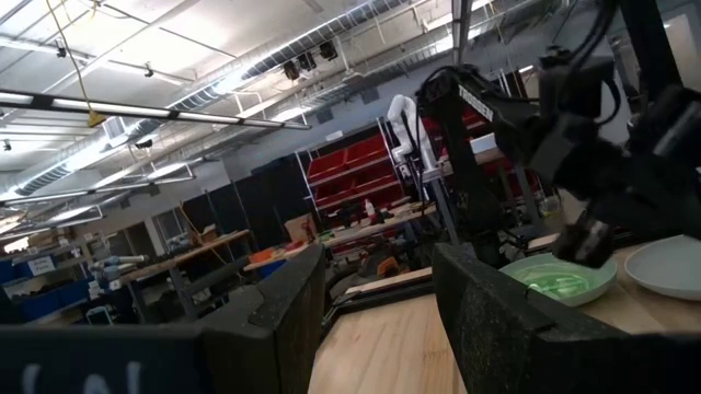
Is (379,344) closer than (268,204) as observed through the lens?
Yes

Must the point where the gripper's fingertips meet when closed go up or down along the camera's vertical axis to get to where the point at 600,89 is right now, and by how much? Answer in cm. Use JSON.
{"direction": "up", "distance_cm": 13.3}

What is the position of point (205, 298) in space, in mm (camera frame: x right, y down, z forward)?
(-1435, 956, 3433)

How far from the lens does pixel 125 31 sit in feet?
9.69

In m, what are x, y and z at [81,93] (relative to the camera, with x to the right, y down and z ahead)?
(-2.680, -1.051, 3.463)

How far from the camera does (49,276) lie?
352.9cm

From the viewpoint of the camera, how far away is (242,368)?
4.3cm

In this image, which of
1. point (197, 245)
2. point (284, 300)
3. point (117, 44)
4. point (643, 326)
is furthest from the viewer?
point (197, 245)

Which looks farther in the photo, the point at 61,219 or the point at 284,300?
the point at 61,219

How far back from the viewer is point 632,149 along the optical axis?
32.1cm

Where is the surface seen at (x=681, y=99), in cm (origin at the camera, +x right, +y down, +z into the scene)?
(27.2, -8.4, 29.1)

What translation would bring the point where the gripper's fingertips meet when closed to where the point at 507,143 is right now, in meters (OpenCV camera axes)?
(0.201, -0.096, 0.374)

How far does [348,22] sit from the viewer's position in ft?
11.60

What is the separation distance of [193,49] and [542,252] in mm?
3779

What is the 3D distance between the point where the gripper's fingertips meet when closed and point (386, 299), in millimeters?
723

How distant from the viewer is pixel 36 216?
186.03 inches

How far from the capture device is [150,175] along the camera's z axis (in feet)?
15.92

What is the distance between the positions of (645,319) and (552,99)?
0.995ft

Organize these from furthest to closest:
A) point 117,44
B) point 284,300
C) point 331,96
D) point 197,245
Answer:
point 331,96, point 197,245, point 117,44, point 284,300

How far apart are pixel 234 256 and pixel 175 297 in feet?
2.48

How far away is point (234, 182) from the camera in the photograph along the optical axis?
4.54m

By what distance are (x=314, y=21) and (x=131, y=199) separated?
349.1cm

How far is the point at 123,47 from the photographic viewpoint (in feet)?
10.06

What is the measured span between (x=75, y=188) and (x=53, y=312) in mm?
2540

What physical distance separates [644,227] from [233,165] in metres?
5.06

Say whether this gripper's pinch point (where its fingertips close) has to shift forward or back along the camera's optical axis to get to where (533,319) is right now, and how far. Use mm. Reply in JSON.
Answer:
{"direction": "back", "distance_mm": 47}

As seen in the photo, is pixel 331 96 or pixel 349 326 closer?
pixel 349 326
